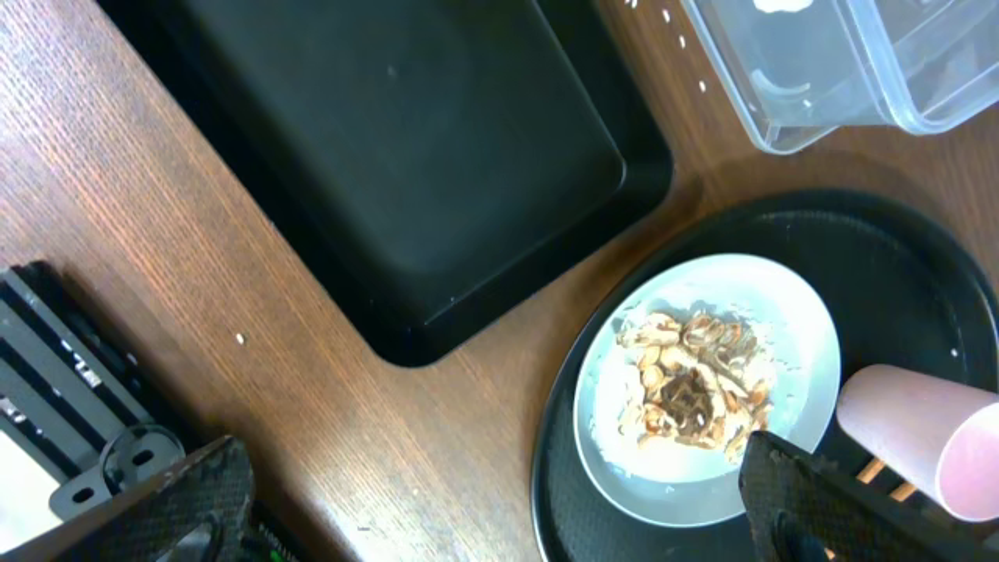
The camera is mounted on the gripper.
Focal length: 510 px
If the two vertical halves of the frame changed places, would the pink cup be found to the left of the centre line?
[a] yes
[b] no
a
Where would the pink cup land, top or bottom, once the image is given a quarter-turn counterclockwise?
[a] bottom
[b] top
b
